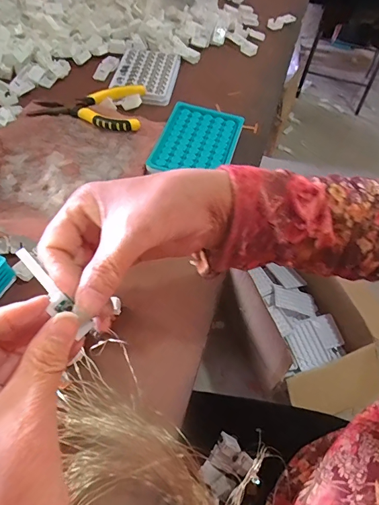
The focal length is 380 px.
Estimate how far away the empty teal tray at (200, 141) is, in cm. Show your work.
Edge pixels: (146, 170), (244, 118)
True size across the view ≈ 13.8 cm
Apparent size = √((244 − 146)² + (170 − 118)²) = 111 px
Distance = focal length × true size ÷ apparent size = 380 × 13.8 ÷ 111 = 47.2 cm
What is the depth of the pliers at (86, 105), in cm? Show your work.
Edge pixels: (27, 115), (145, 88)
True size across the view ≈ 16.5 cm
Apparent size = √((145 − 27)² + (115 − 88)²) = 121 px
Distance = focal length × true size ÷ apparent size = 380 × 16.5 ÷ 121 = 51.8 cm
